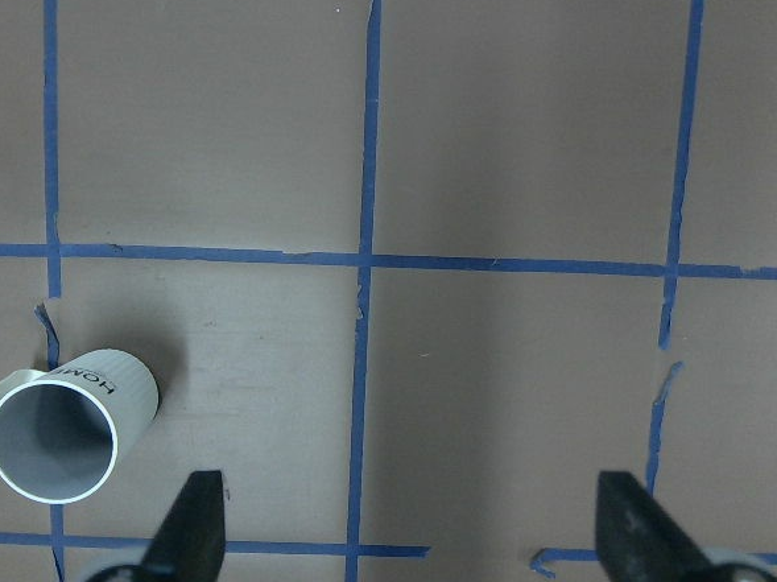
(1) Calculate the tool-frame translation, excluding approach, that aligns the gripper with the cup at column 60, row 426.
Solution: 24.0 cm to the left / 9.7 cm down
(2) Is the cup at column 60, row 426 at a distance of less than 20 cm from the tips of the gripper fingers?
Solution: Nope
